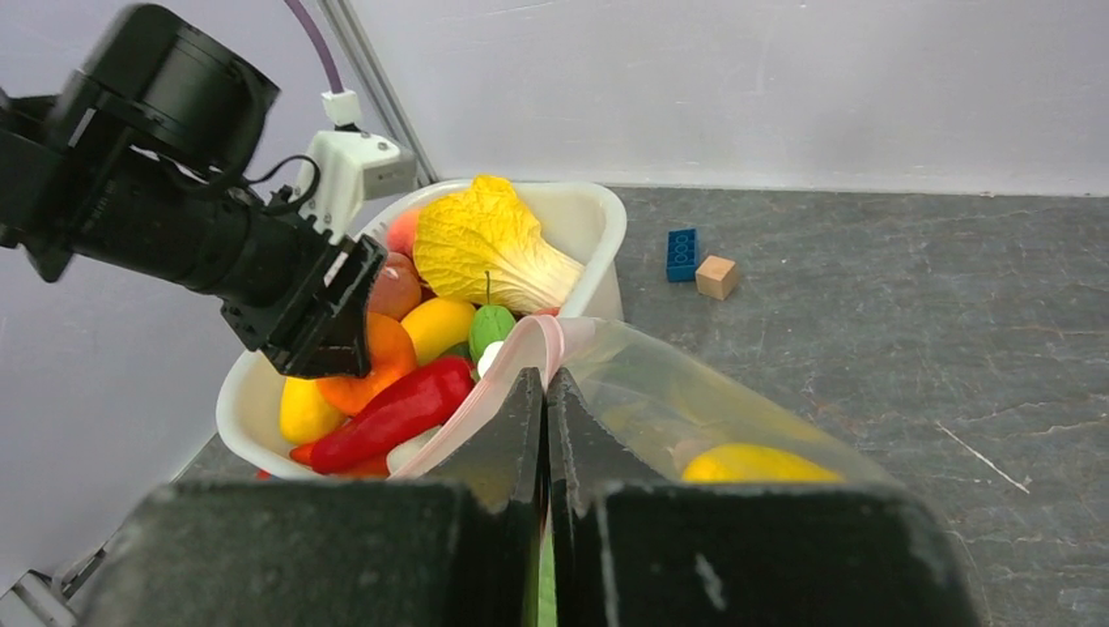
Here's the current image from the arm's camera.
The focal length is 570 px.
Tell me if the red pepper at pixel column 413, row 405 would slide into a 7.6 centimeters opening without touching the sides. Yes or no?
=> yes
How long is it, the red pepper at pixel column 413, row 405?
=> 13.4 centimeters
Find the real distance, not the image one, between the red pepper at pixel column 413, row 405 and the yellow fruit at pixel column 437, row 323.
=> 11.7 centimeters
